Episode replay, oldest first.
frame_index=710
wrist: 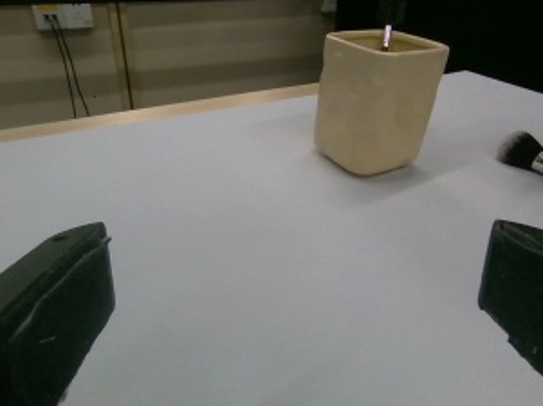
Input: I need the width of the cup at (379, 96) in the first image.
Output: Approx. 99 mm
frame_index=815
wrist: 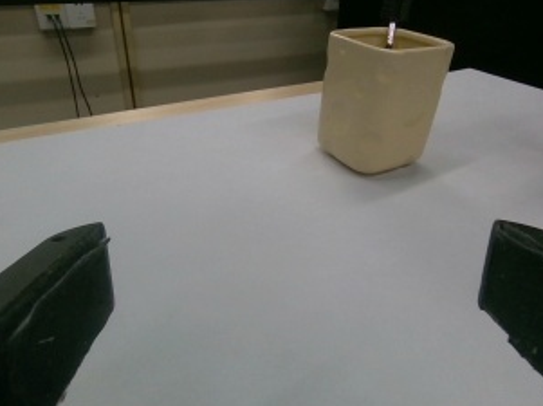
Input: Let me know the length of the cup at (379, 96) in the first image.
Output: Approx. 145 mm
